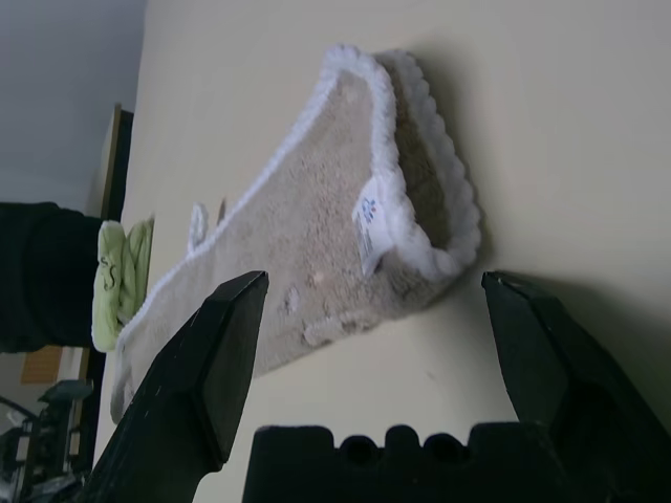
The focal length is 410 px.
Question: Estimate how far from the lens the surface at (603, 409) is.
[A] 0.075 meters
[B] 0.140 meters
Answer: A

Question: Give me the difference in range between the surface at (268, 405) and the surface at (439, 151), the first being farther.
[A] 0.074 meters
[B] 0.131 meters
Answer: A

Question: Can you tell how far the surface at (545, 161) is from the camera?
[A] 0.185 meters
[B] 0.107 meters
Answer: B

Question: Please report the distance between the lens and the surface at (374, 47).
[A] 0.084 meters
[B] 0.396 meters
[C] 0.183 meters
[D] 0.039 meters
Answer: C

Question: How far into the scene is the surface at (645, 140), counting from the camera?
[A] 0.169 meters
[B] 0.024 meters
[C] 0.089 meters
[D] 0.046 meters
Answer: C

Question: Say whether the surface at (260, 128) is located less than 0.6 meters from the camera that shot this.
[A] No
[B] Yes
Answer: B

